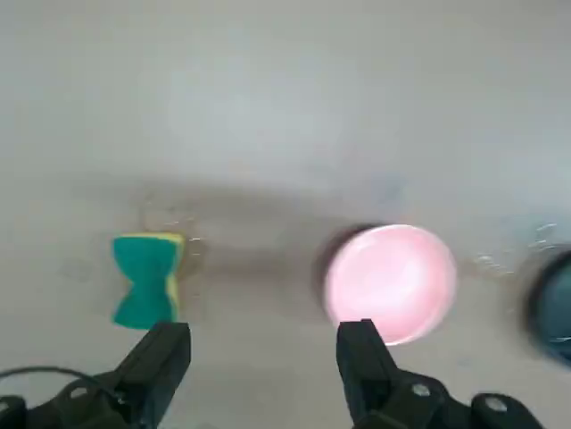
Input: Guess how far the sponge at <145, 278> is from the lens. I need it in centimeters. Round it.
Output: 36 cm.
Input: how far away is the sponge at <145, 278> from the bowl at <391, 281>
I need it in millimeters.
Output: 278 mm.
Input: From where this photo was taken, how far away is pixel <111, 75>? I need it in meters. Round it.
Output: 0.35 m.
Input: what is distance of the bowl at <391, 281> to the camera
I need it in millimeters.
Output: 413 mm.
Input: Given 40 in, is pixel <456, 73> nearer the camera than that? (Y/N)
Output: Y.
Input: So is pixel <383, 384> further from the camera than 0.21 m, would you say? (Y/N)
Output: N.
